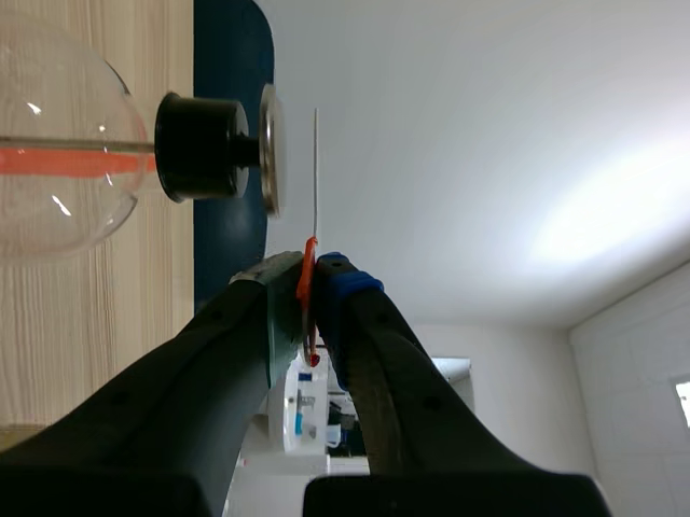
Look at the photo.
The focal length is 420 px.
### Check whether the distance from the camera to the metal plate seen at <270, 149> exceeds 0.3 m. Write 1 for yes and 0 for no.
0

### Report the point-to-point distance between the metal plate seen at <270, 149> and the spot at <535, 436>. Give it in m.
approx. 2.72 m

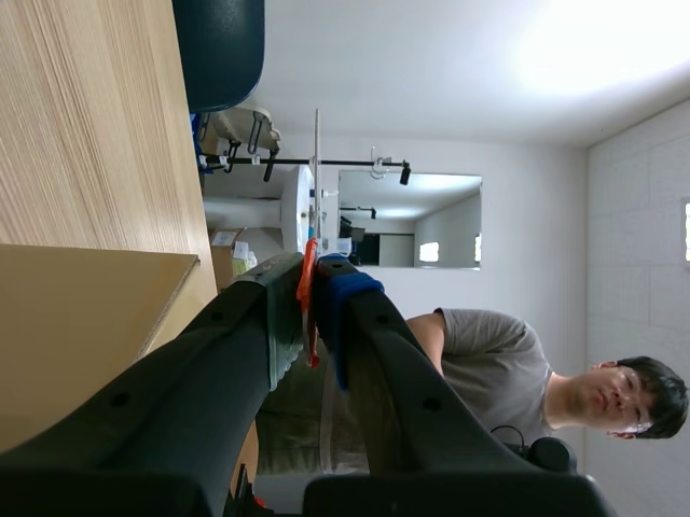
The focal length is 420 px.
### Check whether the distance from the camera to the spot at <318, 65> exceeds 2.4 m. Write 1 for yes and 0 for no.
0

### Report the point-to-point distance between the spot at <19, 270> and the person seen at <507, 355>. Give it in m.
approx. 0.96 m

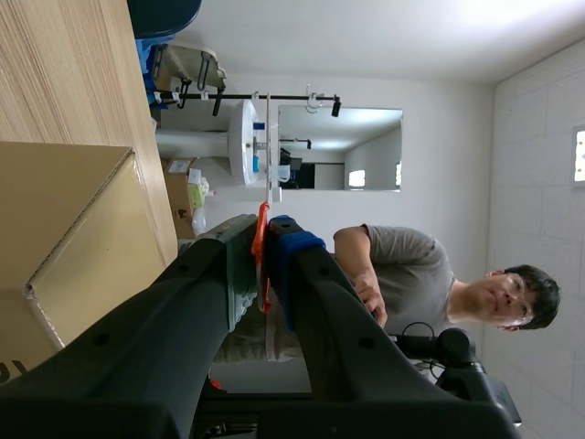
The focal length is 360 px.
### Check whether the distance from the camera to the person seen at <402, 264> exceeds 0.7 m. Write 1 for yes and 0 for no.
1

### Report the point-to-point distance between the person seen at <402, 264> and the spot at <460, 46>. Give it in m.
approx. 1.52 m

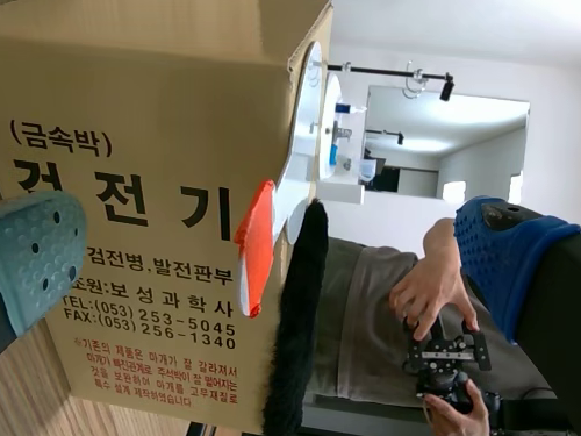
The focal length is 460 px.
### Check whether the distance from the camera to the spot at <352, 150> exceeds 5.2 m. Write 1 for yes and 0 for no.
0

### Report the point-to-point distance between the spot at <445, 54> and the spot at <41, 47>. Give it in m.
approx. 2.53 m

